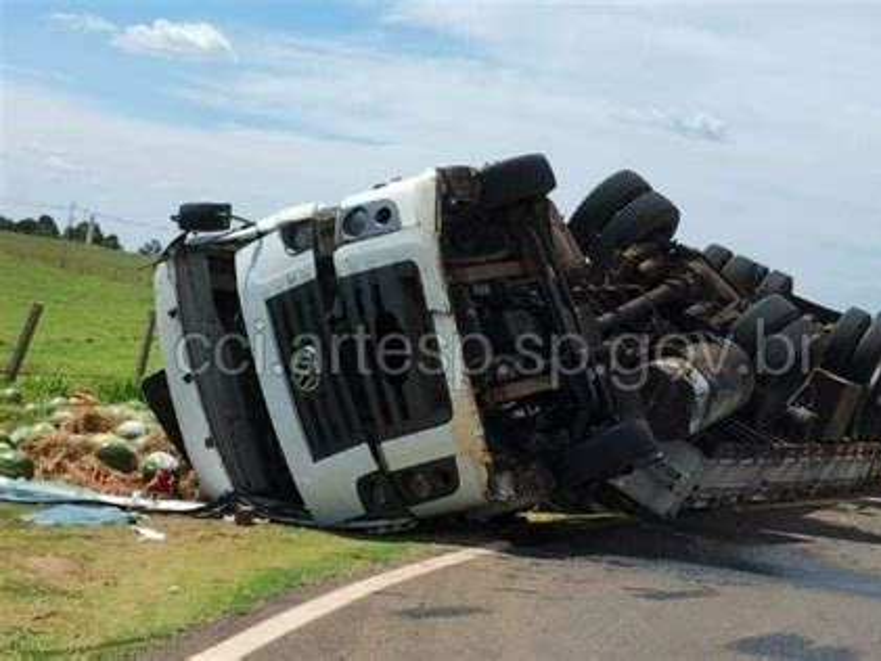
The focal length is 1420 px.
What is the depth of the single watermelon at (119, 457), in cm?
982.8
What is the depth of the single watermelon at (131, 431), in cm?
1051.6
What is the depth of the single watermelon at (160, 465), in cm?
948.4
